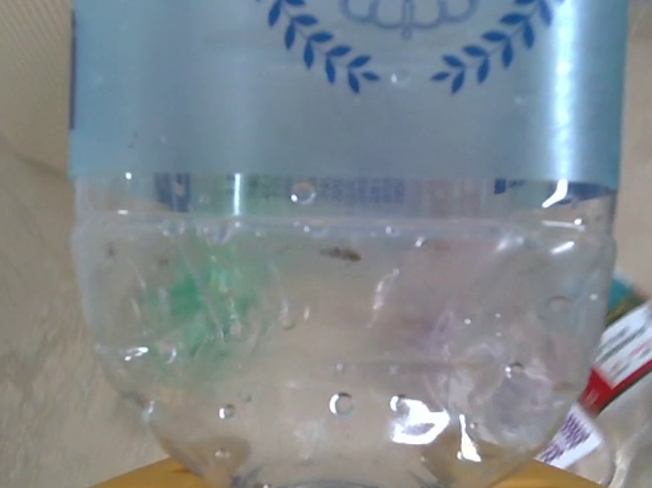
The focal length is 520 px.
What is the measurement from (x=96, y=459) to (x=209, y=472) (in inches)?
9.85

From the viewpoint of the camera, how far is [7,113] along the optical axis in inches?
13.10

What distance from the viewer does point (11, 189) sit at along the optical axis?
1.213 feet

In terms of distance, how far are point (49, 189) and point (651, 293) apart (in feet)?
1.37

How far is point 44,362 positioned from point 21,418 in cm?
3.3

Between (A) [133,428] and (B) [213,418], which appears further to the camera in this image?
(A) [133,428]

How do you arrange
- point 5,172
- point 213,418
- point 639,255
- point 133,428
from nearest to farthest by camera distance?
1. point 213,418
2. point 133,428
3. point 639,255
4. point 5,172

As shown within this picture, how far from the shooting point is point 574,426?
0.808 feet

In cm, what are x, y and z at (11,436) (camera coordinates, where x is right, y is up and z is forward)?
(-17.4, -10.6, 27.8)

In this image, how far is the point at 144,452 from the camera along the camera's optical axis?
0.28m

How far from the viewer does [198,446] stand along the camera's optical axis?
0.215 feet

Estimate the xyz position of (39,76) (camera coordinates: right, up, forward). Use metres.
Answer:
(-0.152, 0.088, 0.277)

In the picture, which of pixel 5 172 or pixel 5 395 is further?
pixel 5 172

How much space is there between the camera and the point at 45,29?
0.24 meters

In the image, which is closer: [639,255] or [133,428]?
[133,428]

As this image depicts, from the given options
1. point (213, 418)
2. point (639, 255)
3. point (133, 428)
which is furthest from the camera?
point (639, 255)

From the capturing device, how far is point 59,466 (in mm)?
271

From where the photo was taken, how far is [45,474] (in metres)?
0.27

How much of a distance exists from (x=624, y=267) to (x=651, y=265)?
0.02 m

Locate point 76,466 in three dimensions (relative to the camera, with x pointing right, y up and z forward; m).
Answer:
(-0.134, -0.119, 0.271)

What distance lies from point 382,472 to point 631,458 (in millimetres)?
289

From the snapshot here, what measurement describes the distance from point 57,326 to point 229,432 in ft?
0.96

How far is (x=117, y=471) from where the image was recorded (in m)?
0.27
